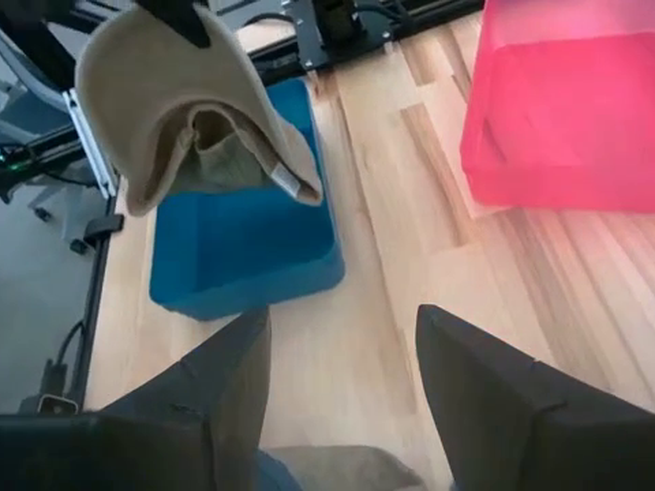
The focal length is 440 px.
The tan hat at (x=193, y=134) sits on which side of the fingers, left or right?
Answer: left
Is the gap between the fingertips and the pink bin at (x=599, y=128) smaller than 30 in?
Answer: yes
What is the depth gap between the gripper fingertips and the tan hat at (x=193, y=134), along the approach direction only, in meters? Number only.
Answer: 0.302
